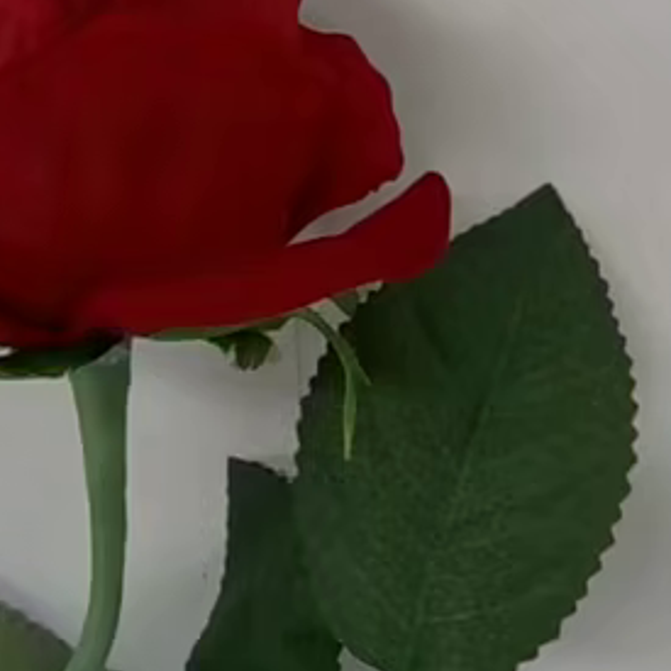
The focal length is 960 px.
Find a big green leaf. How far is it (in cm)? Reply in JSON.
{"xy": [494, 447], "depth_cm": 12.5}
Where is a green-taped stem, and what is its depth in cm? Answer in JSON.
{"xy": [103, 391], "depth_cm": 12.4}
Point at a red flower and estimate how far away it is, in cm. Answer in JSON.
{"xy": [37, 35], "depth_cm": 9.3}
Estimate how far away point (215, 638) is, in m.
0.15
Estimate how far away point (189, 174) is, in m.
0.10
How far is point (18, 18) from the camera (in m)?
0.09
